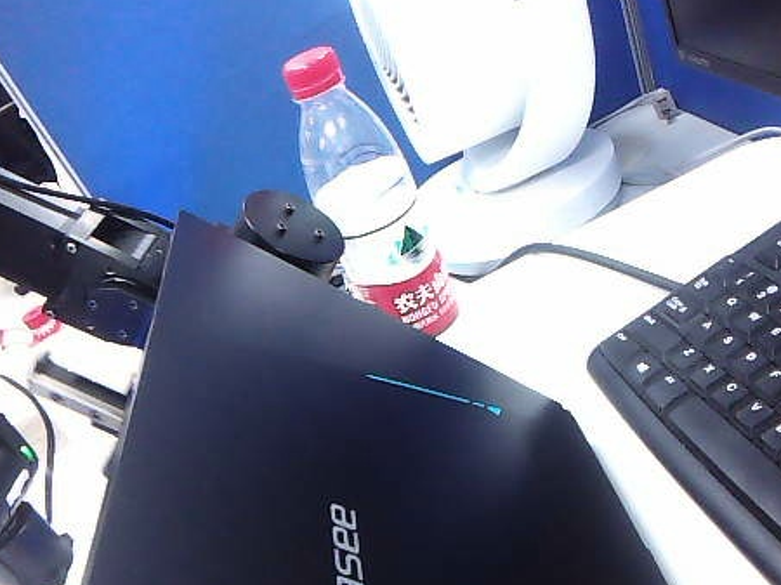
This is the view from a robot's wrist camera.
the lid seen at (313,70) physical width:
2 cm
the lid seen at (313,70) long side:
3 cm
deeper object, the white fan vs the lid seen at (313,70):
the white fan
